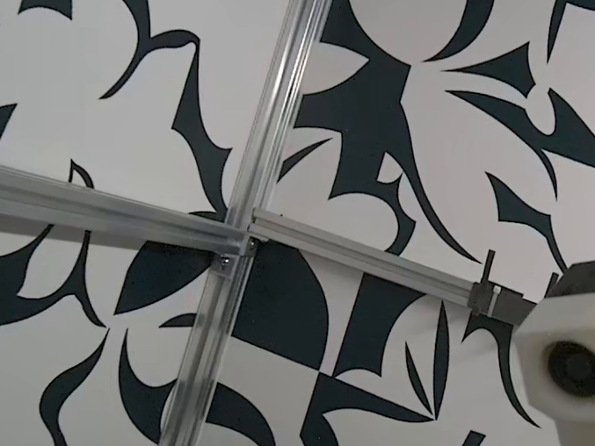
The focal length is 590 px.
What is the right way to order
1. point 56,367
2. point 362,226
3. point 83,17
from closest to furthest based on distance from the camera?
point 83,17, point 56,367, point 362,226

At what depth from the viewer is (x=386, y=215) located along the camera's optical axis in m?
0.758

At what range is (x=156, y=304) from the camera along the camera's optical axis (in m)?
0.736

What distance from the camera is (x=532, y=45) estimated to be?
0.713 m

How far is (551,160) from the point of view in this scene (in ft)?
2.249

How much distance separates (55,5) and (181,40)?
0.145 meters

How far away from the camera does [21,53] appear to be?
1.712 ft

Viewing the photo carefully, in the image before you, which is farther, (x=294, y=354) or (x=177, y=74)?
(x=294, y=354)

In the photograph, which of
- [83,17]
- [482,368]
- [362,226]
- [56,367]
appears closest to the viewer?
[83,17]

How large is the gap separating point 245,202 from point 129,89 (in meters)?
0.222

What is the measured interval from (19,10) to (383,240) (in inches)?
16.28

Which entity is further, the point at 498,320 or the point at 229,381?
the point at 229,381

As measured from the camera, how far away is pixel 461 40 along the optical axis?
2.454 feet

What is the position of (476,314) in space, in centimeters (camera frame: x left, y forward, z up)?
(-21.2, 66.9, -10.0)

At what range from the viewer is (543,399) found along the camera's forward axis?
0.163m

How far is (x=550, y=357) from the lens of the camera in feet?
0.522

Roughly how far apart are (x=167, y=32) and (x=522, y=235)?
0.426 m

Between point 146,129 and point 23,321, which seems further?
point 146,129

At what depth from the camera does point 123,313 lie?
694mm

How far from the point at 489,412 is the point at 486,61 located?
41.1 centimetres

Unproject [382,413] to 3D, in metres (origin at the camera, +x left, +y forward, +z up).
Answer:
(-0.108, 0.727, -0.226)

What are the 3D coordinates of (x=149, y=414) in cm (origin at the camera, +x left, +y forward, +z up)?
(17.0, 77.5, -22.2)

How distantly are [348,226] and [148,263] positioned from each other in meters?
0.234
